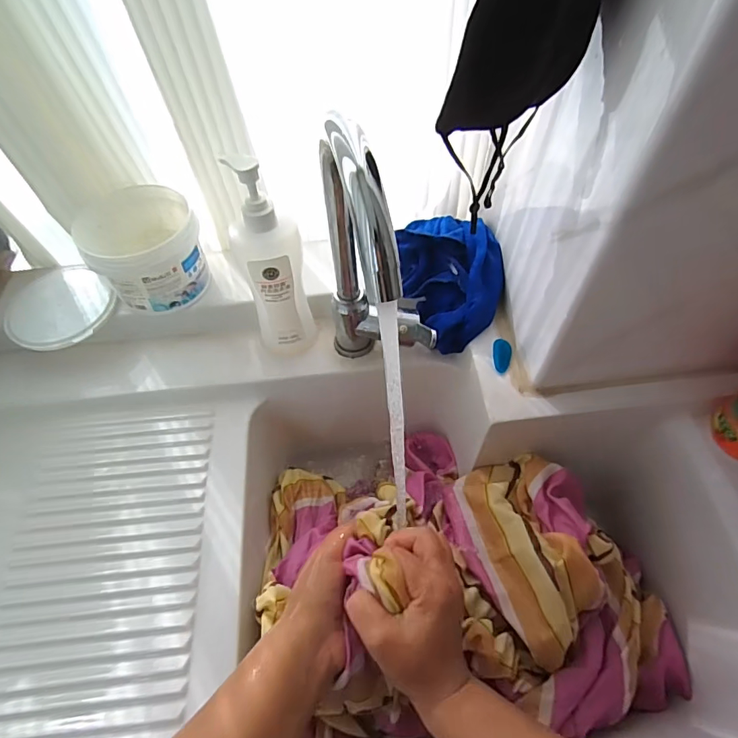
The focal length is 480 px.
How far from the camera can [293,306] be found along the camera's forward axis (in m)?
0.501

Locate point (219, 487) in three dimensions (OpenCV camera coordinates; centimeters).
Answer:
(-15.4, 12.2, 49.2)

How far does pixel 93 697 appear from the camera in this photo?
0.384 metres

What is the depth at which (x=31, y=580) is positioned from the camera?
1.403 ft

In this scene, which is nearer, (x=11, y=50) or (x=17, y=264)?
(x=11, y=50)

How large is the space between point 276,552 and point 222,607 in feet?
0.309

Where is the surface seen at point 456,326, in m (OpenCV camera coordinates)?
(0.095, -0.046, 0.519)

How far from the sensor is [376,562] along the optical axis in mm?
353

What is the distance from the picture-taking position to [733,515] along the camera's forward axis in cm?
43.6

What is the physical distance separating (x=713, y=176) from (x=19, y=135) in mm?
560

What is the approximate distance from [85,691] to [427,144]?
62.4 cm

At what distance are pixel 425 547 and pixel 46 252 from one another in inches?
22.38

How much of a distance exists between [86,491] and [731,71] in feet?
1.961

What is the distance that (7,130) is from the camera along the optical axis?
1.421 feet

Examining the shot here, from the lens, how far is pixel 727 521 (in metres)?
0.439

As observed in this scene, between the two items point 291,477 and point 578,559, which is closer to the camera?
point 578,559

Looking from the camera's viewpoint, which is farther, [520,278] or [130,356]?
[130,356]

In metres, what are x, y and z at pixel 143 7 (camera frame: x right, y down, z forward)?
(-0.179, -0.287, 0.379)

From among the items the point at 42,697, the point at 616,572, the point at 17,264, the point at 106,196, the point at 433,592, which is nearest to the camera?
the point at 433,592

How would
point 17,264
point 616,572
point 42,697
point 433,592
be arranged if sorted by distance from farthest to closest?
point 17,264
point 616,572
point 42,697
point 433,592

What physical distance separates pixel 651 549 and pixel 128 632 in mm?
536

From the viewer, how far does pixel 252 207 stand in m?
0.417

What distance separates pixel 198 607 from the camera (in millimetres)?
422
